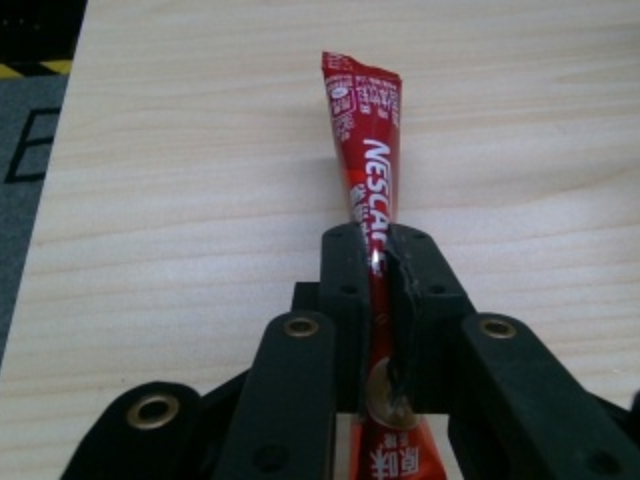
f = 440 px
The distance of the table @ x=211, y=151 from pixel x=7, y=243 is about ninety-two centimetres.
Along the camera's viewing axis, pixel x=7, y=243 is eighty-eight centimetres out.
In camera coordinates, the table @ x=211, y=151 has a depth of sixteen centimetres.
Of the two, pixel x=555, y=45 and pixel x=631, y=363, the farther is pixel x=555, y=45.
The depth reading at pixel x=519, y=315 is thirteen centimetres.
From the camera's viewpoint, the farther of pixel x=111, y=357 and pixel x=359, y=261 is pixel x=111, y=357.
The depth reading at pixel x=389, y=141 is twelve centimetres.
